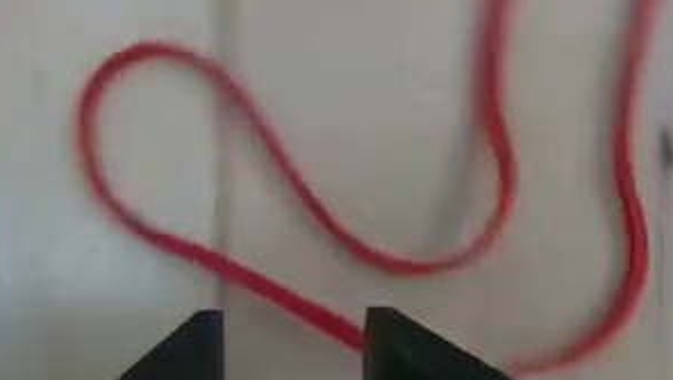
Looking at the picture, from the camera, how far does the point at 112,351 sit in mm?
120

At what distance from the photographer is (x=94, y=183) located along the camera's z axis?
0.122 metres

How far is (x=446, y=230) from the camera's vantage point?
127 millimetres

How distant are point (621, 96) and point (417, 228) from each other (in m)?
0.041

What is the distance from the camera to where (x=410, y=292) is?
0.125m

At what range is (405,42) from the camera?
0.129 m

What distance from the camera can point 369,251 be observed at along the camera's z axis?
12.5cm

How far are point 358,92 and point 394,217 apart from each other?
0.022 m

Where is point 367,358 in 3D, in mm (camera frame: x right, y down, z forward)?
(4, 23, 103)

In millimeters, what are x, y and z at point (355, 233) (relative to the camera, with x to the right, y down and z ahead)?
(3, 7, 125)

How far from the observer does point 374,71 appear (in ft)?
0.421

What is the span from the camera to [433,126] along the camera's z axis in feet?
0.420

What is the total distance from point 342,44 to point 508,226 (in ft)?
0.136

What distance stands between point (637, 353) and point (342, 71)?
0.067 meters

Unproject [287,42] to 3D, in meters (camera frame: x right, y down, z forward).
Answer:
(-0.009, -0.025, 0.127)

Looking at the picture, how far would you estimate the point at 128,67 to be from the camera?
12.5 centimetres
